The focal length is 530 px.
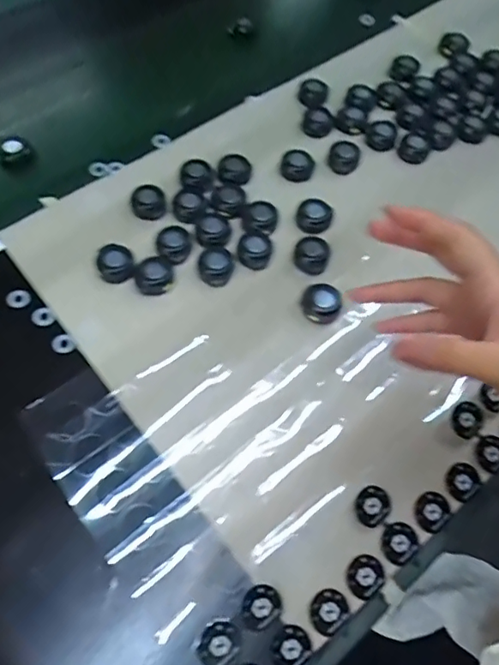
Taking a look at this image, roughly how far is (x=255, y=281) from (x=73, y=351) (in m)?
0.143

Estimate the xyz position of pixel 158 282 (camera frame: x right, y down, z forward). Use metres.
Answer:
(-0.068, -0.037, 0.394)

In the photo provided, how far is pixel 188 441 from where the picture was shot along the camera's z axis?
34.6 cm

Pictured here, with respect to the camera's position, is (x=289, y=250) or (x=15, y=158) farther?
(x=15, y=158)

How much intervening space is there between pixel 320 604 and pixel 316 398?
4.84 inches

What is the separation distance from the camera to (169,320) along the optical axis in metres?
0.389

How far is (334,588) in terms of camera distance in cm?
30.8

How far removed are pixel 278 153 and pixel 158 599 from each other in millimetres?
353

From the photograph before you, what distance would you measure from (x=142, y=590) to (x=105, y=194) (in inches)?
11.75

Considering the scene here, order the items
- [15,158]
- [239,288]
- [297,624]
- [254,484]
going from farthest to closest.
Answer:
[15,158] > [239,288] > [254,484] > [297,624]

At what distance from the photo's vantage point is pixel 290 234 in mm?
426

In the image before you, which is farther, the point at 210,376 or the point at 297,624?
the point at 210,376

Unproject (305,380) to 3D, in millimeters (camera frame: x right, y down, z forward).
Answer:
(37, 32, 354)

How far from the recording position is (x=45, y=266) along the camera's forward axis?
40.2 cm

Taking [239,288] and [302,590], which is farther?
[239,288]

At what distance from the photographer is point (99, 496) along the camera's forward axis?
1.077ft

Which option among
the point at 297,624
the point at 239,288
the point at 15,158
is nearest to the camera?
the point at 297,624

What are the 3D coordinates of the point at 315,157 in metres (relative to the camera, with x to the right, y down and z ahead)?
(0.057, -0.152, 0.460)

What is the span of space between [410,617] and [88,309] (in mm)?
349

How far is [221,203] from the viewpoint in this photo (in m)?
0.431

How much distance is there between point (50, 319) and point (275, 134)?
0.250m

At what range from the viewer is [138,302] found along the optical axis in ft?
1.289

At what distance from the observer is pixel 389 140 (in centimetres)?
48.0
